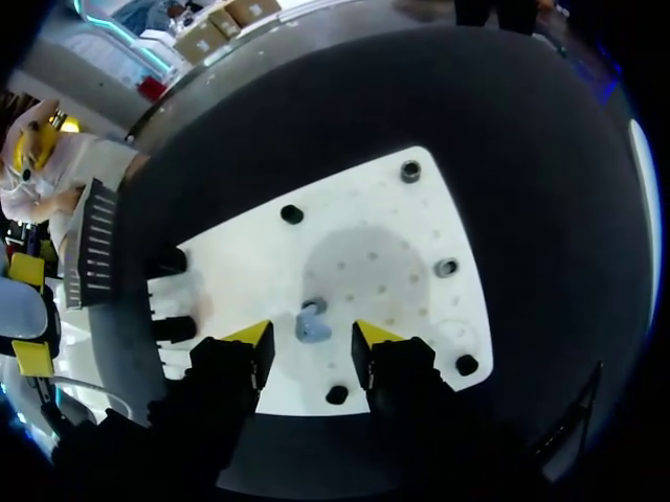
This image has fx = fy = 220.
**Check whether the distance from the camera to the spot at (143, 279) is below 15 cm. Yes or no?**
no

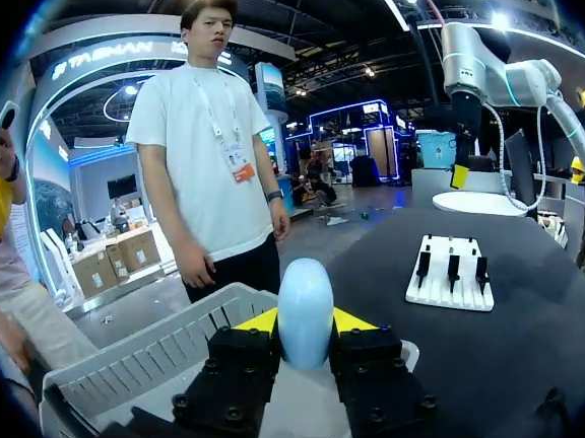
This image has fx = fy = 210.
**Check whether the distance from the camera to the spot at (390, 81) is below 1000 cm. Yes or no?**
yes

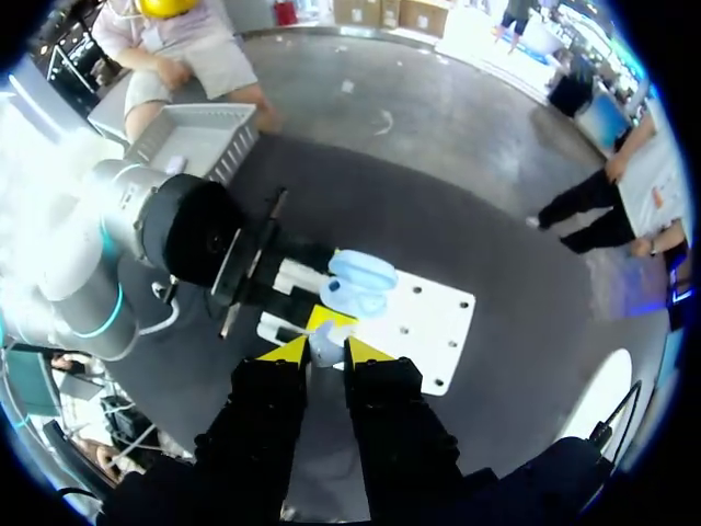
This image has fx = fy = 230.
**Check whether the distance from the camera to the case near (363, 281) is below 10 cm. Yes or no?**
no

